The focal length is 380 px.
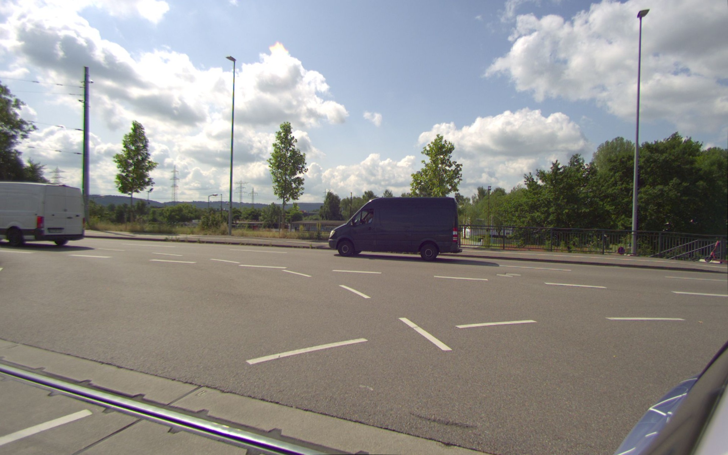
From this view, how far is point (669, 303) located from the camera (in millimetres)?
7670

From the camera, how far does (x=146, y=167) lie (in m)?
29.7

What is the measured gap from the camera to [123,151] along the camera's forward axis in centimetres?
2923

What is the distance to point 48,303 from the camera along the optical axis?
6.01m

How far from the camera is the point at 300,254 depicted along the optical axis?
16373mm

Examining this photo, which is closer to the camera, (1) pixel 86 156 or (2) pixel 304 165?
(2) pixel 304 165

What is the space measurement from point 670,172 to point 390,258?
40.3m

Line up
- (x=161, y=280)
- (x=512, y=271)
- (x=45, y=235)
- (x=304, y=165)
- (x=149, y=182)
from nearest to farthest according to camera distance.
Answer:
(x=161, y=280) < (x=512, y=271) < (x=45, y=235) < (x=304, y=165) < (x=149, y=182)

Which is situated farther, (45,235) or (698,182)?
(698,182)

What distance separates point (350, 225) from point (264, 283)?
8.24 meters

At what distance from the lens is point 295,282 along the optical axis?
8874 mm

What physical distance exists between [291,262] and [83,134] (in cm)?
2659

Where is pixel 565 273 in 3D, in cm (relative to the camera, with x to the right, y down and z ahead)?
(681, 161, 1244)

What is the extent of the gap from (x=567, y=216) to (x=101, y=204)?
157 feet

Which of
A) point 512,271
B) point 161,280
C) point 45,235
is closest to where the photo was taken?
point 161,280

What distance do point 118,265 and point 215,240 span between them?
12.3m

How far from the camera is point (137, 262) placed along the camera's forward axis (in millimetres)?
11673

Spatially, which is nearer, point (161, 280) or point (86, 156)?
point (161, 280)

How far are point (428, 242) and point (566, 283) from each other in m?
6.50

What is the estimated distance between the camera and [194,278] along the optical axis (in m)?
8.91

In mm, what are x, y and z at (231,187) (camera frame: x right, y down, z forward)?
(-9108, -2470, 26821)

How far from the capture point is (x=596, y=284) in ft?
33.9

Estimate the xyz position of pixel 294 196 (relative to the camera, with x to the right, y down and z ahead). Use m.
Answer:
(-4.76, -1.88, 27.55)
